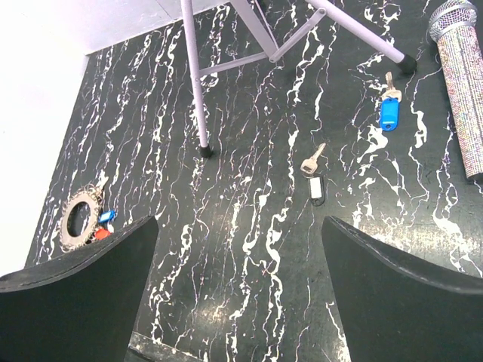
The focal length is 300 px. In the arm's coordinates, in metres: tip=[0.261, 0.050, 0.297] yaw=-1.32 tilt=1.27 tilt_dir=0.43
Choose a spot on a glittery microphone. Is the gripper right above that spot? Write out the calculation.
Glittery microphone: at (453, 20)
Spot straight below the gripper: (351, 266)
Error right in the image ≈ 0.167 m
Error up in the image ≈ 0.279 m
Image right, in the arm's axes = (cos(yaw), sin(yaw)) = (cos(-1.32), sin(-1.32)) = (0.248, -0.969)
Image up, in the arm's axes = (-sin(yaw), cos(yaw)) = (0.969, 0.248)
Move = error right * image right + error up * image up = 0.167 * (0.248, -0.969) + 0.279 * (0.969, 0.248) = (0.312, -0.093) m
Target = tip + move = (0.261, 0.050) + (0.312, -0.093) = (0.573, -0.043) m
Distance to move = sqrt(0.312^2 + (-0.093)^2) = 0.326 m
Lined up (within 0.02 m)? 0.326 >= 0.02, so no
